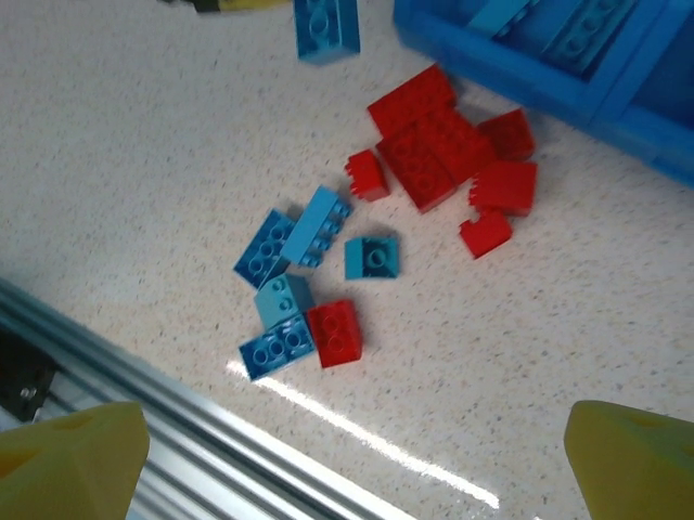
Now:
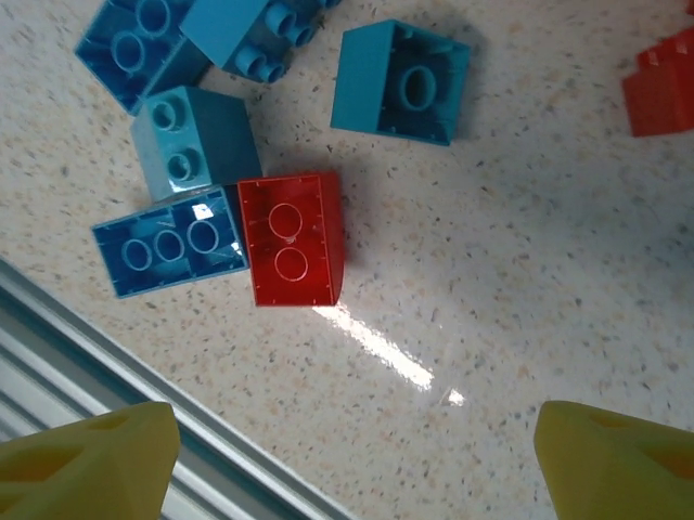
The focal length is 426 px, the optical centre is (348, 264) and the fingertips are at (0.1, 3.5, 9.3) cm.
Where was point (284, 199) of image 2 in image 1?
[329, 314]
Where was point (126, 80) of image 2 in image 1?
[253, 277]
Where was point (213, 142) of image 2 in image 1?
[296, 294]
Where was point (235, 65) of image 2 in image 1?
[302, 262]
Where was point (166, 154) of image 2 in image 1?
[278, 301]
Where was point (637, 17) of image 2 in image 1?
[459, 216]
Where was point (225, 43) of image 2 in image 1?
[298, 255]
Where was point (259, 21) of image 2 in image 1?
[310, 245]
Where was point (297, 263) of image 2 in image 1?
[338, 343]
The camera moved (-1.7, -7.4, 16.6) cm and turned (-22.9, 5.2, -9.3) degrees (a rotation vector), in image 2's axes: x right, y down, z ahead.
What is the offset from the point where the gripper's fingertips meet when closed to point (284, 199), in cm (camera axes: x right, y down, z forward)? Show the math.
Match in image 1: (329, 314)
Lens distortion: small
With the camera's turn undone = (329, 314) rotated by (22.9, -5.2, 9.3) degrees = (294, 133)
Shift in y = 133 - 199 = -66 px
Pixels from centre = 133 - 264 = -131 px
Depth = (focal length · move down - pixels from centre · move ahead) / shift = (426 · (-7.4) - (-131) · 16.6) / (-66) = (-3152.4 - (-2174.6)) / (-66) = -977.8 / (-66) = 14.8 cm
Right of the camera = (x - centre x) · depth / focal length = (284 - 348) · 14.8 / 426 = -2.2 cm
Down from the camera = (y - centre y) · depth / focal length = (199 - 264) · 14.8 / 426 = -2.3 cm
From the fingertips = (right, down, depth) - fingertips = (-2.2, -2.3, 14.8) - (0.1, 3.5, 9.3) = (-2.3, -5.8, 5.5) cm
Between the fingers? no
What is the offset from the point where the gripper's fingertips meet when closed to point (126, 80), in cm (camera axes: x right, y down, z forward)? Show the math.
Match in image 1: (253, 277)
Lens distortion: small
With the camera's turn undone = (253, 277) rotated by (22.9, -5.2, 9.3) degrees = (216, 76)
Shift in x = 216 - 126 = 90 px
Pixels from centre = 216 - 348 = -132 px
Depth = (focal length · move right - pixels from centre · move ahead) / shift = (426 · (-1.7) - (-132) · 16.6) / 90 = (-724.2 - (-2191.2)) / 90 = 1467 / 90 = 16.3 cm
Right of the camera = (x - centre x) · depth / focal length = (126 - 348) · 16.3 / 426 = -8.5 cm
Down from the camera = (y - centre y) · depth / focal length = (80 - 264) · 16.3 / 426 = -7.0 cm
From the fingertips = (right, down, depth) - fingertips = (-8.5, -7.0, 16.3) - (0.1, 3.5, 9.3) = (-8.6, -10.5, 7.0) cm
Between the fingers? no
